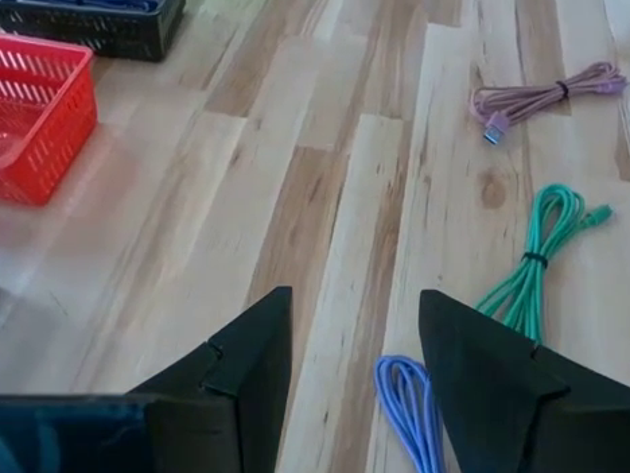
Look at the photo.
[INFO] the point at 57,165 depth from viewpoint: 0.302 m.
[INFO] the point at 286,439 z distance from camera: 0.230 m.
[INFO] depth at the point at 334,270: 0.285 m.
[INFO] nearer of the point at 290,437 and the point at 255,104: The point at 290,437.
[INFO] relative depth the point at 466,97 wrt the point at 221,181: 0.061 m.
